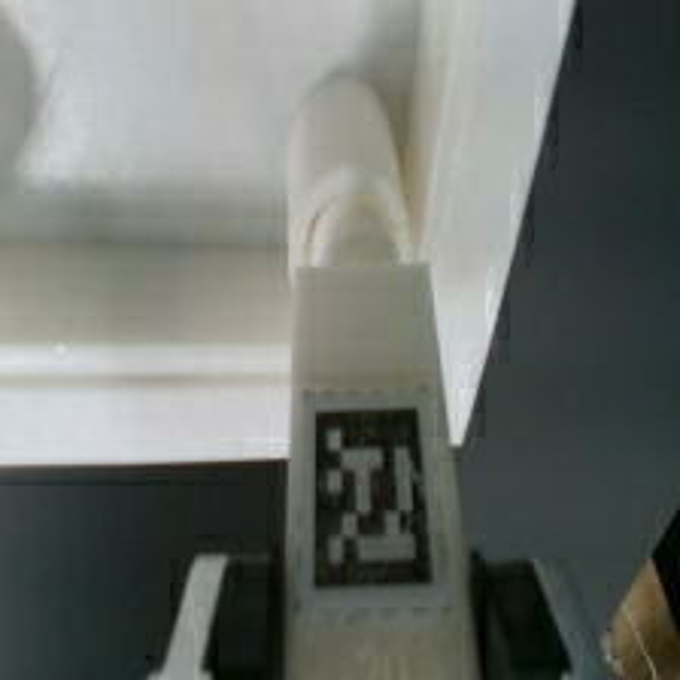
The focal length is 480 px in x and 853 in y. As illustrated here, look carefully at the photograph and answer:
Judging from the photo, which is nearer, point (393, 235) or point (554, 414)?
point (393, 235)

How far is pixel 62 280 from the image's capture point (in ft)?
0.463

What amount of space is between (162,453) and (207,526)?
75 millimetres

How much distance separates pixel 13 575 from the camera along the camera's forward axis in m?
0.218

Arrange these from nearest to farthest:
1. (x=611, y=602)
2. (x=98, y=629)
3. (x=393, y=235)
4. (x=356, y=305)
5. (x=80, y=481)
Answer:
(x=356, y=305) < (x=393, y=235) < (x=80, y=481) < (x=98, y=629) < (x=611, y=602)

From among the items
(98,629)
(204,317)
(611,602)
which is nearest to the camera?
(204,317)

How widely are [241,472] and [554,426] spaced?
0.451 ft

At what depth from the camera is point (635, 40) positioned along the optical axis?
142mm

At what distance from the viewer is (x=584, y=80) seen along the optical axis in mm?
145

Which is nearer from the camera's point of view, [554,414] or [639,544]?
[554,414]

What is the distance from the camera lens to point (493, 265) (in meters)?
0.135

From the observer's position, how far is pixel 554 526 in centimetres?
24.5

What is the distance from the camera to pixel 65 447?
0.144 m

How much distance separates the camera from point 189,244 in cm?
15.1

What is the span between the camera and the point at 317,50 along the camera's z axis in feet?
0.428

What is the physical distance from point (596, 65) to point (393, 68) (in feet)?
0.205

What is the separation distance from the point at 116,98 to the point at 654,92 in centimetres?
15.9

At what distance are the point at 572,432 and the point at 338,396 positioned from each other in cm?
17.1

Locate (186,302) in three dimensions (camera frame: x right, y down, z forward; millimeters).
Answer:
(-47, -5, 142)

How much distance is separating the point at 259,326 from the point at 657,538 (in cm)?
23.8

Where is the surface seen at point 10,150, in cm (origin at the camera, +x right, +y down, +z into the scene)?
(-9.3, -2.9, 13.3)

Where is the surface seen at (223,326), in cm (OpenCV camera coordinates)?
(-3.6, -0.1, 14.0)

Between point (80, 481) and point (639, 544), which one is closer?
point (80, 481)
